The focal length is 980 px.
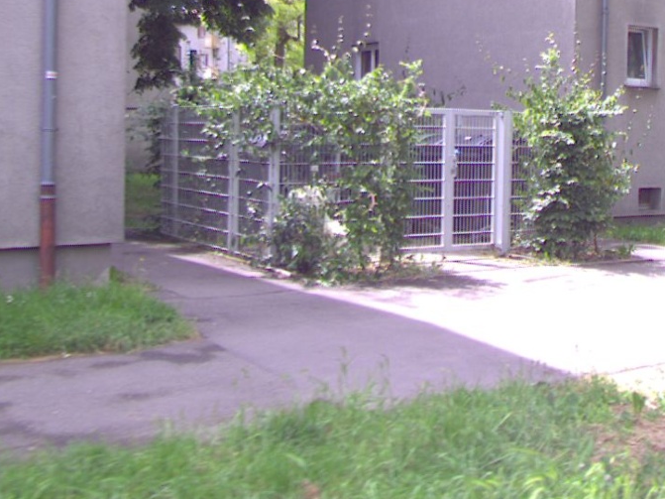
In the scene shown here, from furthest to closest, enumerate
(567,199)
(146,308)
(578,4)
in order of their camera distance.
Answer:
(578,4) → (567,199) → (146,308)

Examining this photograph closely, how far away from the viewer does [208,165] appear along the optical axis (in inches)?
468

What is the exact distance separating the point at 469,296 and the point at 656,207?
356 inches

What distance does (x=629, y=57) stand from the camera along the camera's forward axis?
15.9 m

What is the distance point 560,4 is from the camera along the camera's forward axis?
51.0 feet

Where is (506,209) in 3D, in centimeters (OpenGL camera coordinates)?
(212, 47, -1179)

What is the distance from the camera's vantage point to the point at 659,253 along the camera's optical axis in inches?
480

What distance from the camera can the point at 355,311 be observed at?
304 inches

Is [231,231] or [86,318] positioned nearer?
[86,318]

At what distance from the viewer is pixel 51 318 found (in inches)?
259

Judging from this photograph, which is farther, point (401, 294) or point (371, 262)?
point (371, 262)

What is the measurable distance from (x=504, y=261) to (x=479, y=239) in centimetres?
250

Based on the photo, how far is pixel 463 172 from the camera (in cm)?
1142

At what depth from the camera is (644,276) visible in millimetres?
9910

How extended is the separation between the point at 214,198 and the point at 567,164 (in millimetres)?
4140

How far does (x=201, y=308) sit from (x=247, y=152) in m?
2.89

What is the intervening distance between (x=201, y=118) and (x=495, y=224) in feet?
12.4

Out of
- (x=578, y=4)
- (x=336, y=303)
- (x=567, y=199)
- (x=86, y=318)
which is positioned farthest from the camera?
(x=578, y=4)

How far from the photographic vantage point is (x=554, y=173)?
11392 mm

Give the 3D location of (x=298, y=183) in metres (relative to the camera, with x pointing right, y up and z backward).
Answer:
(-0.33, 0.68, -10.33)

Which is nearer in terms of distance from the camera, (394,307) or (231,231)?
(394,307)

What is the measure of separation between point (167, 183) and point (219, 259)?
2.46m

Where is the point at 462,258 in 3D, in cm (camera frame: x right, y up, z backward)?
(153, -10, -1143)
